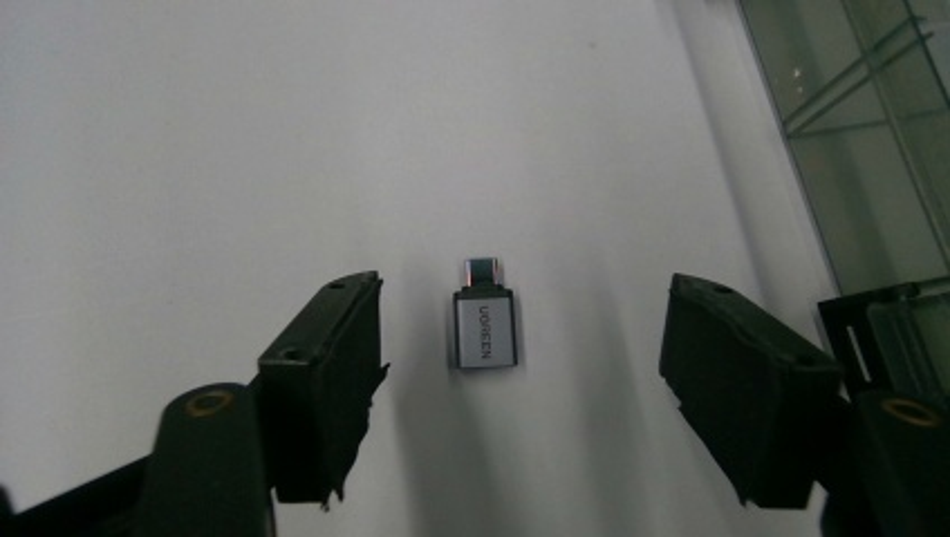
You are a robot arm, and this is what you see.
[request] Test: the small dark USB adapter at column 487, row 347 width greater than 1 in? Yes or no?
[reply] no
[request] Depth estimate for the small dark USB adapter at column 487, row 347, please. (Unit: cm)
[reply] approx. 11.3 cm
